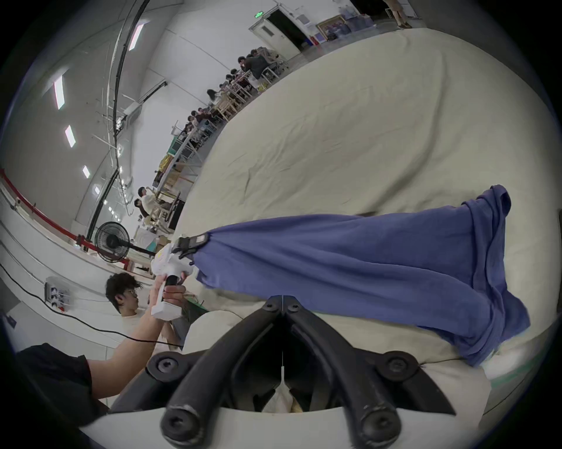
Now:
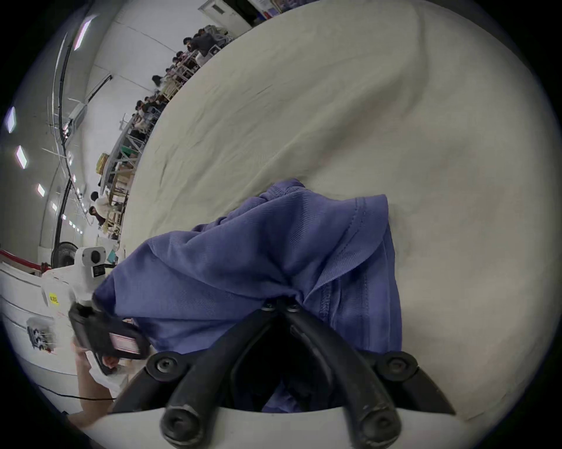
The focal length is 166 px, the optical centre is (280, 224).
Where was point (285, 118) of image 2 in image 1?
[354, 169]
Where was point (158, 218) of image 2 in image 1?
[244, 217]
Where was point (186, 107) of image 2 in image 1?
[262, 134]
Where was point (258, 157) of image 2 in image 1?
[338, 189]
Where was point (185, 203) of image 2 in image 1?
[278, 209]
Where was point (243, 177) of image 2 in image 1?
[328, 199]
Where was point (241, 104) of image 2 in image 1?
[322, 149]
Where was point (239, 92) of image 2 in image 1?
[318, 138]
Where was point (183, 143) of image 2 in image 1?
[268, 165]
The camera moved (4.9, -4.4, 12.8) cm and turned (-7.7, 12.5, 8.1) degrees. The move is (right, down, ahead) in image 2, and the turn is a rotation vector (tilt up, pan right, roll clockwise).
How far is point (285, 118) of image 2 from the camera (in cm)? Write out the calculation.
In image 1: (354, 169)
Lens distortion: too large to triangulate
Depth by eye ≈ 14.4 cm
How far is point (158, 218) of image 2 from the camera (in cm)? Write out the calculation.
In image 1: (244, 217)
Lens distortion: too large to triangulate
Depth by eye ≈ 27.5 cm
